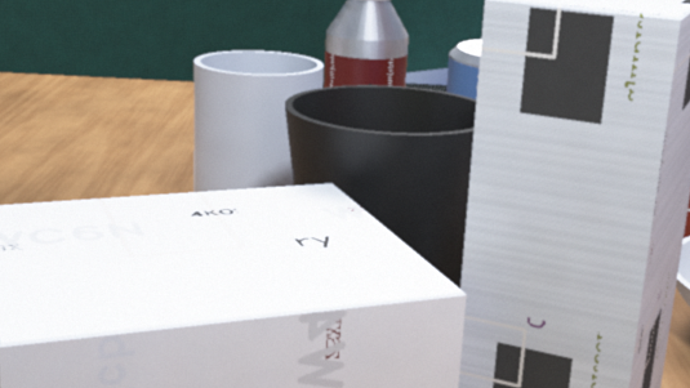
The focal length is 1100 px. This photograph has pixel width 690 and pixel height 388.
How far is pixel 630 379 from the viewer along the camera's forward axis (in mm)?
338

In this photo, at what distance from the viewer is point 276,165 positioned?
56.9cm

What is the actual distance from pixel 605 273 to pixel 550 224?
0.073 ft

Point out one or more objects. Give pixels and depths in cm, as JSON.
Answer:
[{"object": "box", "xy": [213, 366], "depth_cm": 30.8}]

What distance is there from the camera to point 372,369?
1.074 feet

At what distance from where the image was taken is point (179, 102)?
896 mm

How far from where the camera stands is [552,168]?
33.1cm

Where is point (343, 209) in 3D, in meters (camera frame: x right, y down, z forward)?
(0.000, 0.006, 0.402)

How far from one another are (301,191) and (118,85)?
0.561m

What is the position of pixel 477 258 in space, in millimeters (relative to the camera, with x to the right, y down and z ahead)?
(42, 20, 349)

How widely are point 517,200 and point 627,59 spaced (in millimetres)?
54

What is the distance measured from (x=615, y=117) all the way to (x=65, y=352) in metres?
0.167

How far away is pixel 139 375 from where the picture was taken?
301 millimetres

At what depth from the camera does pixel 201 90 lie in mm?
569

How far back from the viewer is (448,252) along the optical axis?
457 mm
